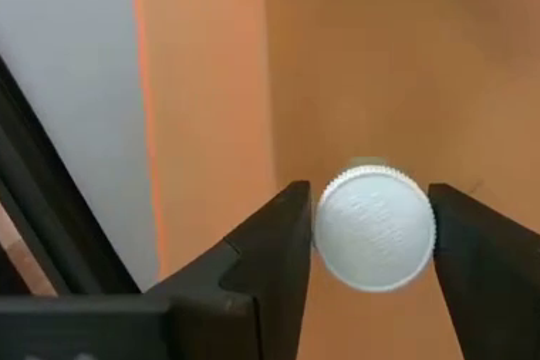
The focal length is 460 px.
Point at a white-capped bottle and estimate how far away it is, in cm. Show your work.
Position in the image: (374, 226)
Edge pixels: (329, 184), (419, 273)
Size in the image = √((419 − 329)² + (273 − 184)²) = 127 px
Physical size ≈ 2.6 cm
Distance from the camera = focal length × physical size ÷ size in the image = 460 × 2.6 ÷ 127 = 9.4 cm
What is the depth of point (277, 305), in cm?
6.9
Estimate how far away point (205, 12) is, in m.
0.180
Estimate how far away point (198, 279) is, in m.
0.062
